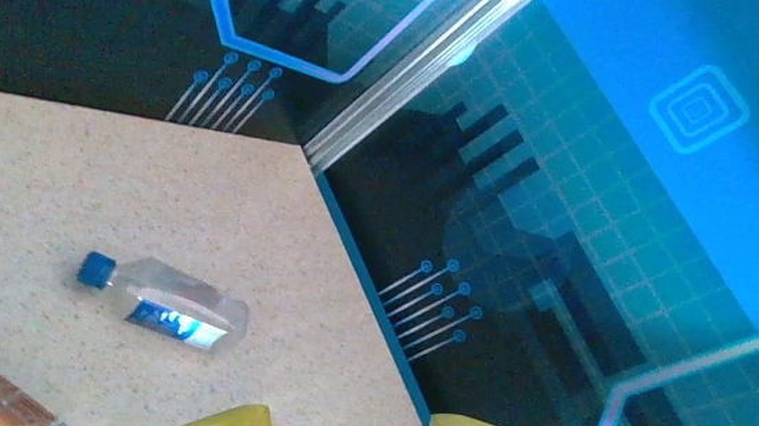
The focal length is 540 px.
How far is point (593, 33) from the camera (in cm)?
64.1
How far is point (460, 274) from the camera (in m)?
0.759
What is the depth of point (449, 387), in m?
0.770
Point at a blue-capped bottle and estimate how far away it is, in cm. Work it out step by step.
Location: (154, 295)
Opposite edges: (84, 262), (241, 337)
Size in the image = sqrt((241 - 84)**2 + (337 - 262)**2) = 174 px
Real size ~ 16.1 cm
Depth = focal length * real size / size in the image = 540 * 16.1 / 174 = 50.0 cm
